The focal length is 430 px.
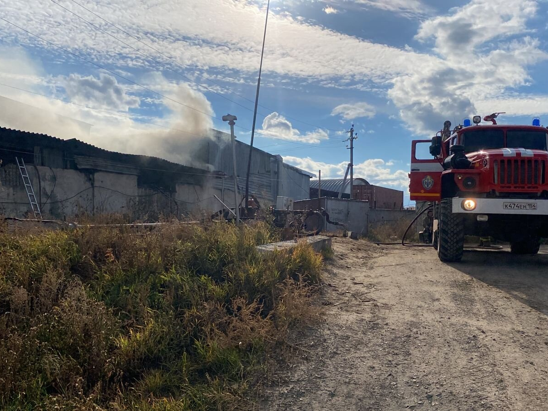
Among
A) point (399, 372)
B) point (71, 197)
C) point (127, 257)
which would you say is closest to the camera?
point (399, 372)

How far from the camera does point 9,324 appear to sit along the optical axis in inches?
171

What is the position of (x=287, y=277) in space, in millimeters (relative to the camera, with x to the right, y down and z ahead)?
(177, 910, 5384)

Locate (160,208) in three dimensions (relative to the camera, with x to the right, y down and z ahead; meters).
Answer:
(-5.05, 0.15, 19.23)

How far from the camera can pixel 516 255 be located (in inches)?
366

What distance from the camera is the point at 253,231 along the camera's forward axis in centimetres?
701

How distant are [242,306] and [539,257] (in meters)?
7.46

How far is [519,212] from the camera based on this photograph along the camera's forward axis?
683cm

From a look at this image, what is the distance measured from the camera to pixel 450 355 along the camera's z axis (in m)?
3.90

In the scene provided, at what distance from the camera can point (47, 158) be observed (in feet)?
50.8

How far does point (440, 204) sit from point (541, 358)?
4.50 metres

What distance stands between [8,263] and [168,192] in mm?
15261

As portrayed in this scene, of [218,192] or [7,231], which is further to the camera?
[218,192]

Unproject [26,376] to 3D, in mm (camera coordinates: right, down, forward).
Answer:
(-2034, 1412, 3606)

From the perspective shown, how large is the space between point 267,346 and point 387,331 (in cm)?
133

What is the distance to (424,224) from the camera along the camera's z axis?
1277cm

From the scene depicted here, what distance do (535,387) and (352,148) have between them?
37847 mm

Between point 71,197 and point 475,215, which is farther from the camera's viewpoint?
point 71,197

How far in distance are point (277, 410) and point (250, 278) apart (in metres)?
1.93

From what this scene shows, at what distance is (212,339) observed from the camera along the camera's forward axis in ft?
13.6

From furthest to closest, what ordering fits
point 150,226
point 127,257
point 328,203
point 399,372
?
1. point 328,203
2. point 150,226
3. point 127,257
4. point 399,372

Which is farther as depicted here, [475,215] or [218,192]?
[218,192]

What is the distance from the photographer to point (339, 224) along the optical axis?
1676cm
